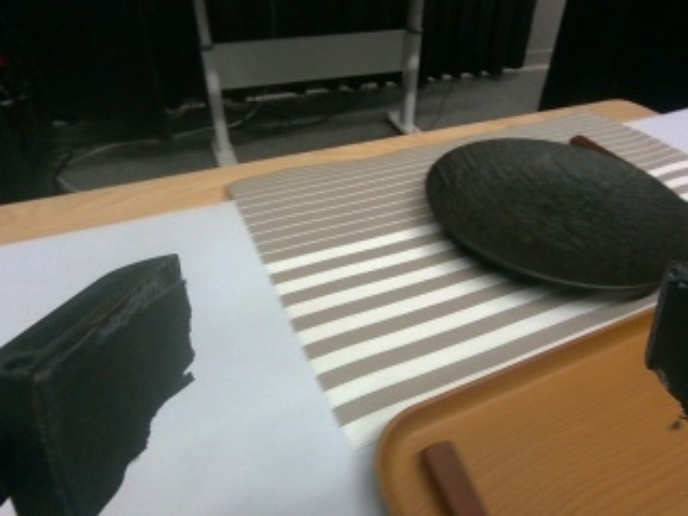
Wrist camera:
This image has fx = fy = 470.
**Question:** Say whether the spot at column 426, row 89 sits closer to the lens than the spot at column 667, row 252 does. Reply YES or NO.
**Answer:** NO

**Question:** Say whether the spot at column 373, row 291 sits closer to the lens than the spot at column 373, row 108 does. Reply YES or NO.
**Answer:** YES

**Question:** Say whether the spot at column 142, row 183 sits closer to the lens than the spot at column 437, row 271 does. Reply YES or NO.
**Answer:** NO

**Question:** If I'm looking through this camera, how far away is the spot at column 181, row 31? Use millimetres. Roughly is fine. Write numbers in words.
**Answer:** one thousand six hundred thirty-five millimetres

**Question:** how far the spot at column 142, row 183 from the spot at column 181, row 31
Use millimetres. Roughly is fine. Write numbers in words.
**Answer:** one thousand four hundred twenty-seven millimetres

